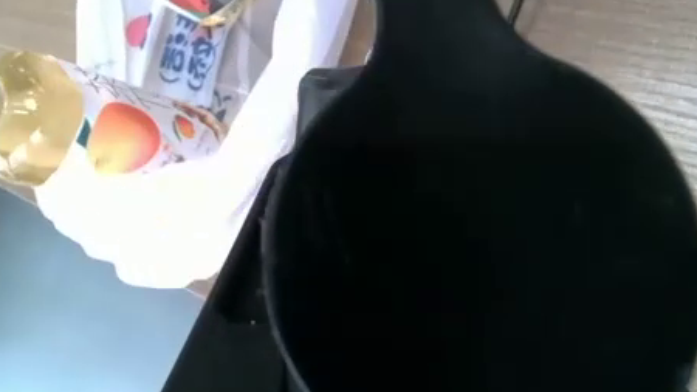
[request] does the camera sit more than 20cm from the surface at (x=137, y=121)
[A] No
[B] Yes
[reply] B
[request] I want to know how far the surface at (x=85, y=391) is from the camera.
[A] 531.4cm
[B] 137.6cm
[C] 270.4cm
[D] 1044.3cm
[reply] B
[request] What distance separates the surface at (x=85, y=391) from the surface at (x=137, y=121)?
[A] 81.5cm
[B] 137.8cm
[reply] B
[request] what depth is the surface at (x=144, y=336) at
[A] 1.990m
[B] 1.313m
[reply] B
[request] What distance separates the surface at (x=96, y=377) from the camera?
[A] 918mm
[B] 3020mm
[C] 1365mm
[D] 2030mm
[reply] C
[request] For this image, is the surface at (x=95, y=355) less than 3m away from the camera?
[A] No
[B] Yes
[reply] B
